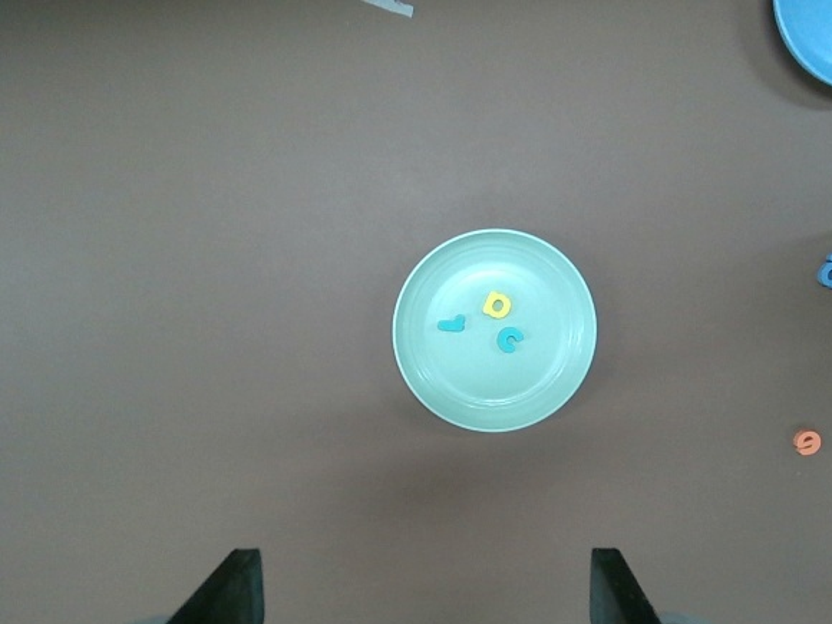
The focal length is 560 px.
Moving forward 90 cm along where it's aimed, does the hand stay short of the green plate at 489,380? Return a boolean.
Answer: false
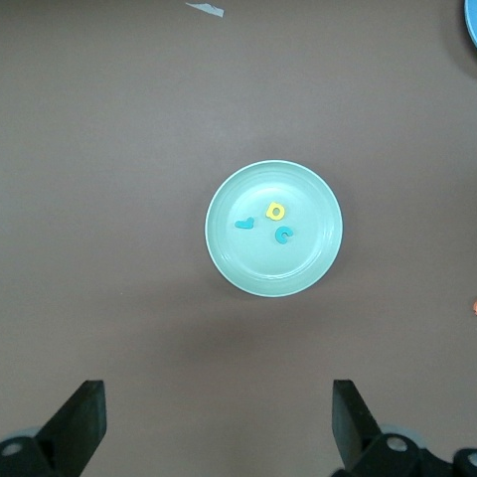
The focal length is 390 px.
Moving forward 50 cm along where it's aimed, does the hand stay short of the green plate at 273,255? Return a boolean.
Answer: false
